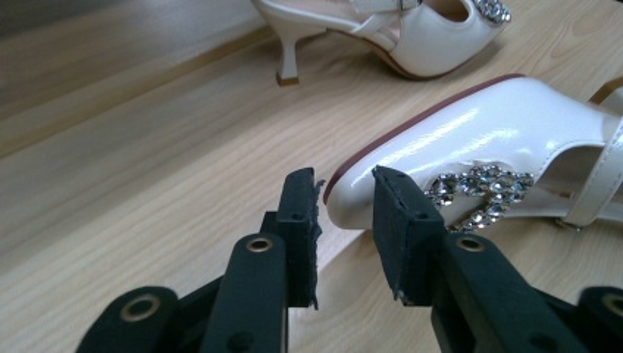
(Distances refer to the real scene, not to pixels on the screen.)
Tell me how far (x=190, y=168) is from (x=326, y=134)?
0.089 meters

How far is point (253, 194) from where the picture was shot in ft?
0.595

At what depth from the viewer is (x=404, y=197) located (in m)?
0.082

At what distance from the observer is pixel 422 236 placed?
0.241 ft

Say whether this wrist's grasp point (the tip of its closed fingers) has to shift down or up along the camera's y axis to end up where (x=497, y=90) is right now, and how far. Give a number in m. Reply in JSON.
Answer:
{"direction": "up", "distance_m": 0.033}

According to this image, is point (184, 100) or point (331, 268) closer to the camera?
point (331, 268)

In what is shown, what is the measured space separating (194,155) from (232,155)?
0.024 m

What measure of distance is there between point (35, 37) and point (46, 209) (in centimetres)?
17.8

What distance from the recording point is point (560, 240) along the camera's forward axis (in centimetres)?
17.1

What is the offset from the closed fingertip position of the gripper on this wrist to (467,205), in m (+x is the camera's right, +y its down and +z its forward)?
(0.037, 0.007, -0.016)

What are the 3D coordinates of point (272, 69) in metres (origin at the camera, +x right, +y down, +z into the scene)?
(-0.031, -0.086, 0.255)

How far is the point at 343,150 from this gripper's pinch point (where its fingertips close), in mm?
96

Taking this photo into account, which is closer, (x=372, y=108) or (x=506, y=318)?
(x=506, y=318)

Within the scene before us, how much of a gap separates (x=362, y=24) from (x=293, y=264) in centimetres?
17.5

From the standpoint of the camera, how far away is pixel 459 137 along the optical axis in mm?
99

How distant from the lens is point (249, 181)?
18.7 cm

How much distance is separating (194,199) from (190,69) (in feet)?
0.401

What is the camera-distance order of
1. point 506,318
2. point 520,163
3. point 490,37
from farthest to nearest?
point 490,37, point 520,163, point 506,318

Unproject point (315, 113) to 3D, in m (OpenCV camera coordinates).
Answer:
(0.002, -0.044, 0.226)

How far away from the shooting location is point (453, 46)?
0.232 m

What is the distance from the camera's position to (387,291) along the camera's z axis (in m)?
0.151

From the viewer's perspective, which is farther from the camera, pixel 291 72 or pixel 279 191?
pixel 291 72

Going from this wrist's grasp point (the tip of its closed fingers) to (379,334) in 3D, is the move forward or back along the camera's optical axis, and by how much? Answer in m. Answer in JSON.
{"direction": "forward", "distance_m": 0.028}

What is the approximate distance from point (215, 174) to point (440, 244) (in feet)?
0.482

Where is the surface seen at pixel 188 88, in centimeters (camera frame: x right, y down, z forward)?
(-9.1, -6.5, 23.6)

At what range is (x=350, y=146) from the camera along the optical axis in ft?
0.682

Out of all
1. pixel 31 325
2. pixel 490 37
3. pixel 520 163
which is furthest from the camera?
pixel 490 37
